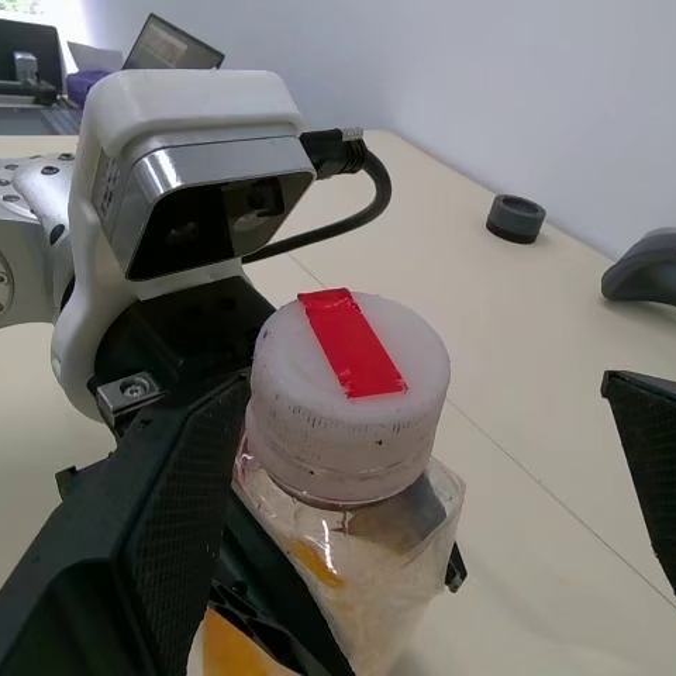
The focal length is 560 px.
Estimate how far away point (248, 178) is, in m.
0.116
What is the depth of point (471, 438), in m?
0.363
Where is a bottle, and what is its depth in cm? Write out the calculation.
Location: (340, 478)
Endpoints: (325, 615), (381, 298)
Size in pixels = sqrt((381 - 325)**2 + (615 - 298)**2) = 322 px
Physical size ~ 6.7 cm
Distance from the camera = focal length * physical size / size in pixels = 560 * 6.7 / 322 = 11.7 cm
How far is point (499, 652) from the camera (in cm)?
24.7
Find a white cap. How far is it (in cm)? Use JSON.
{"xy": [330, 447], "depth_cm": 10.1}
